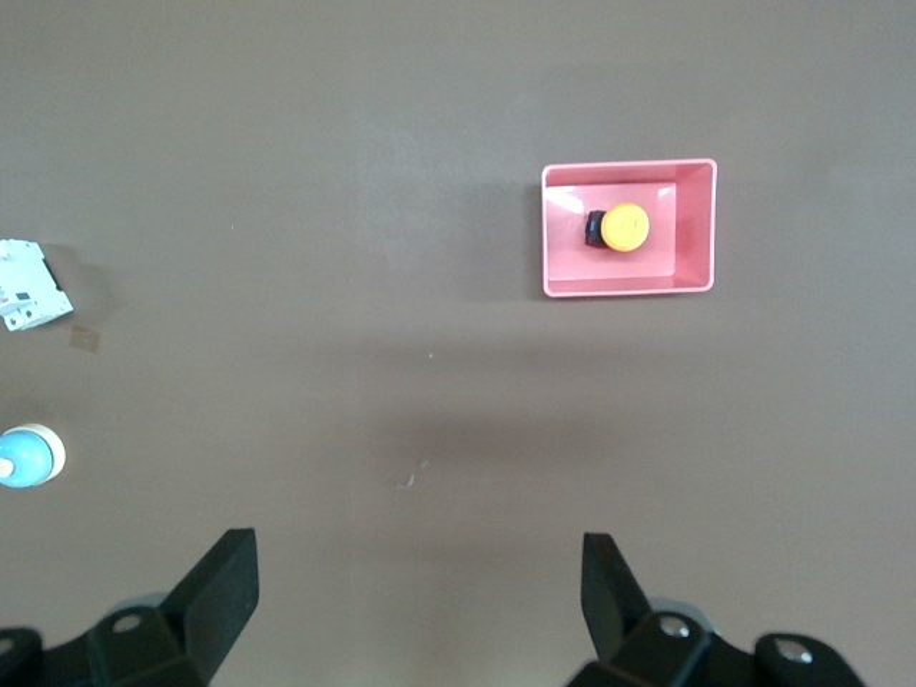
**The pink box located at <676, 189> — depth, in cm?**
51.9 cm

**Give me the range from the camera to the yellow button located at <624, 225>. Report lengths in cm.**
45.0 cm

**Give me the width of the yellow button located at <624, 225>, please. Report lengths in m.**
0.039 m

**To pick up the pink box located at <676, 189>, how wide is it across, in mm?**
150 mm

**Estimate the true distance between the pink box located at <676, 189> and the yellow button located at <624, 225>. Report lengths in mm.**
110 mm

